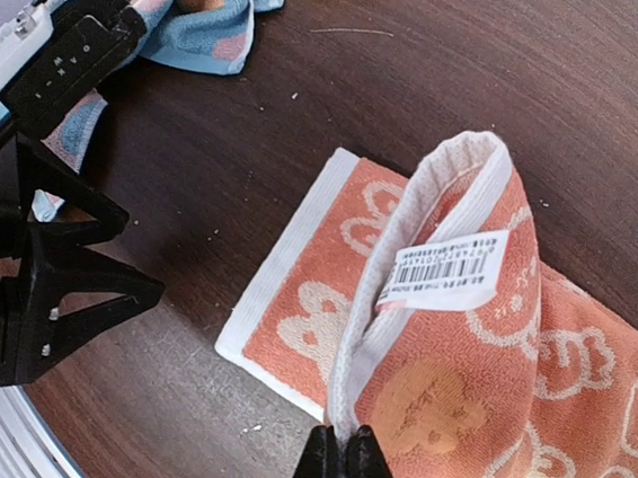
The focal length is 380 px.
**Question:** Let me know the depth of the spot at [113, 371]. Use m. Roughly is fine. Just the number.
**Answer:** 0.21

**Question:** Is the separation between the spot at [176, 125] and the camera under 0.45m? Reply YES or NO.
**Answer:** YES.

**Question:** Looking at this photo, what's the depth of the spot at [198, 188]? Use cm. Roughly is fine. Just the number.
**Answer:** 22

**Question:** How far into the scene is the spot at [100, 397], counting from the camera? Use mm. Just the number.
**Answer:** 205

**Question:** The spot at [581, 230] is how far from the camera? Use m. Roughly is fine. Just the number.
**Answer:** 0.18

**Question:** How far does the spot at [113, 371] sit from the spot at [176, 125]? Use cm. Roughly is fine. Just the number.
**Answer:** 16

